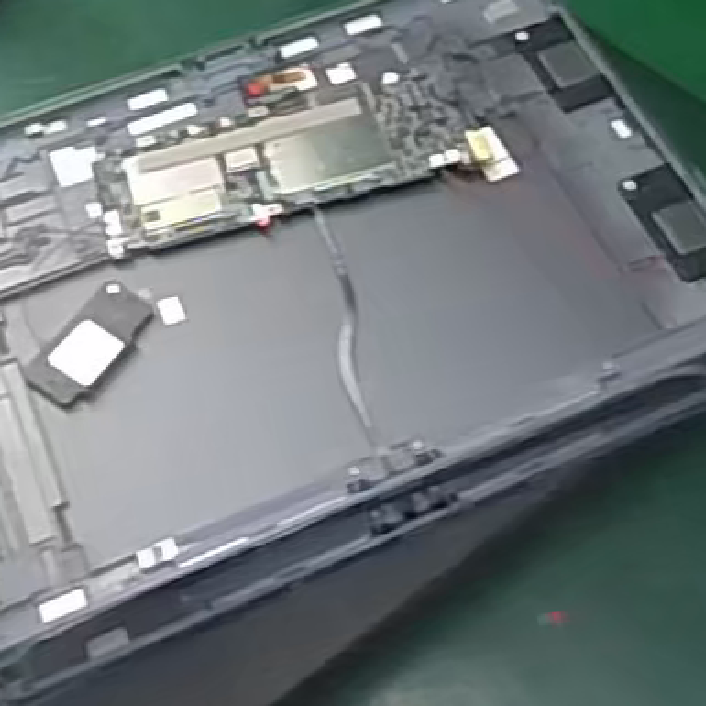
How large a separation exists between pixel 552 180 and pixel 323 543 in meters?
0.137

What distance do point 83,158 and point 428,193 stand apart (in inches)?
4.47

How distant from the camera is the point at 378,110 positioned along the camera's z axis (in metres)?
0.377

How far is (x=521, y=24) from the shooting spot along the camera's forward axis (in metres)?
0.397

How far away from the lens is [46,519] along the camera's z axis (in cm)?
31.4

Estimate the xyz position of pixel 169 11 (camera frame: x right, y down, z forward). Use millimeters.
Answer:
(-86, -161, 528)

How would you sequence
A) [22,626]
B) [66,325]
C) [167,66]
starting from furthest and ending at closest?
[167,66] → [66,325] → [22,626]

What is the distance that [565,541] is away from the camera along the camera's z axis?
39.2 cm

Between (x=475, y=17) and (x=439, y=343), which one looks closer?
(x=439, y=343)

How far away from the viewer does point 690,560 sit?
376 mm

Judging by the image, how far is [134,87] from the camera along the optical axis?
1.258ft

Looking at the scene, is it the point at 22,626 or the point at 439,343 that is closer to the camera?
the point at 22,626

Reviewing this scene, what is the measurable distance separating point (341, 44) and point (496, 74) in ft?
0.178

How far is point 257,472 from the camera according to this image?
326 mm

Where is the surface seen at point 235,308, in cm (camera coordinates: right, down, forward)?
(-3.6, -1.3, 34.8)

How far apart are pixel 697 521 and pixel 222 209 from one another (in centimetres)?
18.4

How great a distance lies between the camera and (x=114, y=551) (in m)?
0.312

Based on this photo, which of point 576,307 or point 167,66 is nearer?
point 576,307

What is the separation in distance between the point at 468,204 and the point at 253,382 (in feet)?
0.299

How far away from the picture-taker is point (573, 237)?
361 millimetres

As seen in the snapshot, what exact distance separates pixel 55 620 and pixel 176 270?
0.364ft

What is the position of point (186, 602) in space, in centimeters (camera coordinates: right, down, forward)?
(-4.8, 7.2, 33.2)

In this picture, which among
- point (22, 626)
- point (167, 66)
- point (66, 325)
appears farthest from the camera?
point (167, 66)
